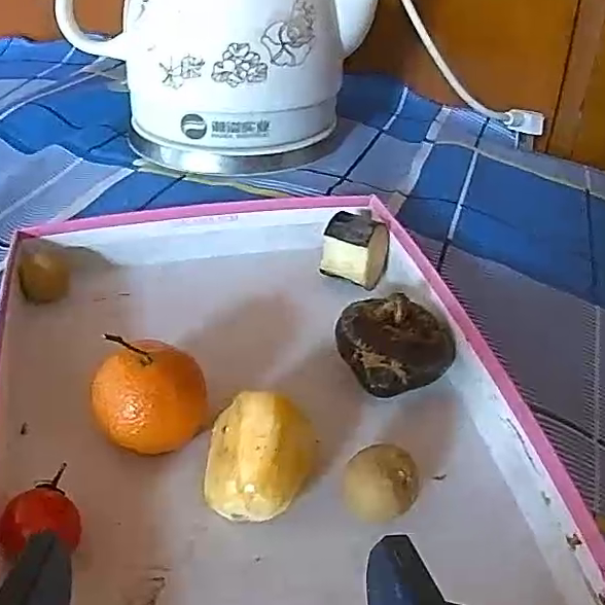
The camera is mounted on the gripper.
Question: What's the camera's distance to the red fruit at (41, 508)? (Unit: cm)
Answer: 18.9

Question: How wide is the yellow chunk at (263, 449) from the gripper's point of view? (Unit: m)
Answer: 0.035

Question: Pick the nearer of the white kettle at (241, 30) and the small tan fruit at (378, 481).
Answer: small tan fruit

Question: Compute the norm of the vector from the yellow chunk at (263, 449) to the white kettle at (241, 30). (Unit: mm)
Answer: 266

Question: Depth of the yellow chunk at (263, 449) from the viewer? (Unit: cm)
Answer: 20.0

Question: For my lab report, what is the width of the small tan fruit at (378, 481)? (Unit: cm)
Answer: 2.5

